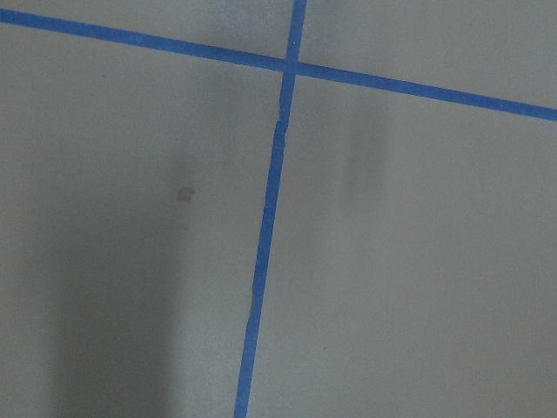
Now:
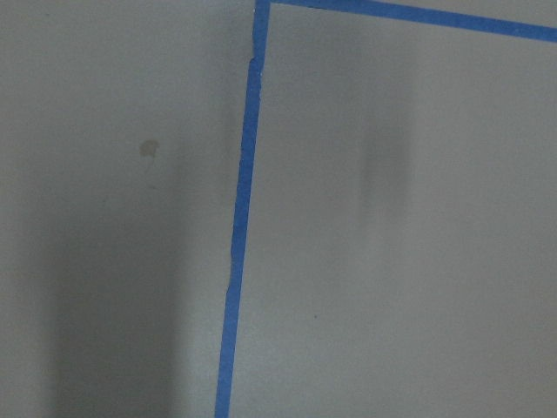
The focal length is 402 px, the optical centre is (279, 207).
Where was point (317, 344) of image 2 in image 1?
[325, 373]
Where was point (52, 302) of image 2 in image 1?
[90, 329]
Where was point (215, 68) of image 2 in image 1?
[246, 127]
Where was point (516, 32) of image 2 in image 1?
[501, 107]
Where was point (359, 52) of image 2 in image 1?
[368, 119]
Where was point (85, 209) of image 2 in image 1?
[125, 246]
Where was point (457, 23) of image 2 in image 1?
[452, 98]
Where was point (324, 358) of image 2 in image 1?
[331, 386]
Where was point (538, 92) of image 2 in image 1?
[519, 158]
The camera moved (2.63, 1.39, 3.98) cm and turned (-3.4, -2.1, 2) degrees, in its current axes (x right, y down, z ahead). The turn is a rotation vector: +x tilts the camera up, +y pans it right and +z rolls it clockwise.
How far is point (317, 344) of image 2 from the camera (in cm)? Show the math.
Same point in image 1: (325, 373)
Lens distortion: small
With the camera's turn undone = (325, 373) rotated by (3.4, 2.1, -2) degrees = (344, 345)
Disparity in x = 344 - 317 = 27 px
Pixels from centre = 344 - 279 = 65 px
Depth = (focal length · move right - pixels from centre · move ahead) / disparity = (402 · 2.63 - 65 · 3.98) / 27 = (1057.26 - 258.7) / 27 = 798.56 / 27 = 29.6 cm
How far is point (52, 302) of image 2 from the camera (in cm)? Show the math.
Same point in image 1: (90, 329)
Lens distortion: small
With the camera's turn undone = (90, 329) rotated by (3.4, 2.1, -2) degrees = (114, 308)
Disparity in x = 114 - 52 = 62 px
Pixels from centre = 114 - 279 = -165 px
Depth = (focal length · move right - pixels from centre · move ahead) / disparity = (402 · 2.63 - (-165) · 3.98) / 62 = (1057.26 - (-656.7)) / 62 = 1713.96 / 62 = 27.6 cm
